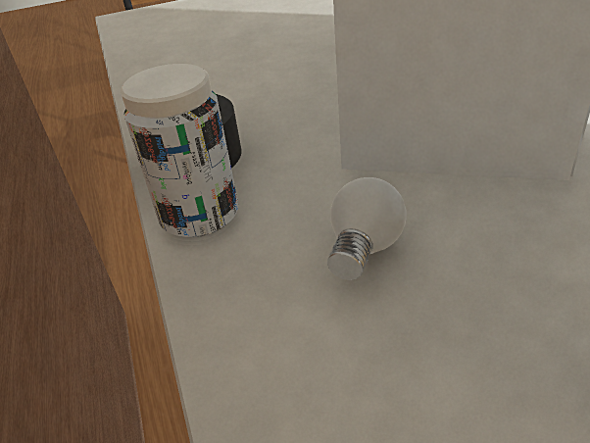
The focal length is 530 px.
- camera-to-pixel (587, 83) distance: 16 inches
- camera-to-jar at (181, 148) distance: 15 inches
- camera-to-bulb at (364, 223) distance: 15 inches
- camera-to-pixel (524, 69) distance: 16 inches
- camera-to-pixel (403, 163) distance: 19 inches
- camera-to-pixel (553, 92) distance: 16 inches
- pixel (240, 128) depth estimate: 23 inches
